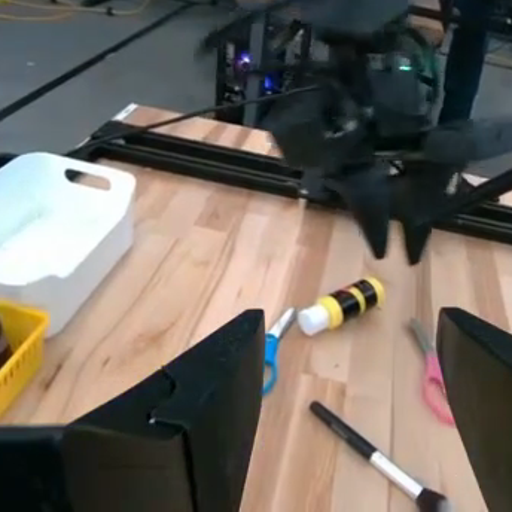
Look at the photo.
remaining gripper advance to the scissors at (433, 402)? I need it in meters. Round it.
0.28 m.

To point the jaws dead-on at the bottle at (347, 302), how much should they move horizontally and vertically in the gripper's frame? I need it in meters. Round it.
0.02 m right / 0.17 m down.

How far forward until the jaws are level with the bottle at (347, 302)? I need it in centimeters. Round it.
36 cm.

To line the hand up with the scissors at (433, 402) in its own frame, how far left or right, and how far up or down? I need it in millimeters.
100 mm right / 236 mm down.

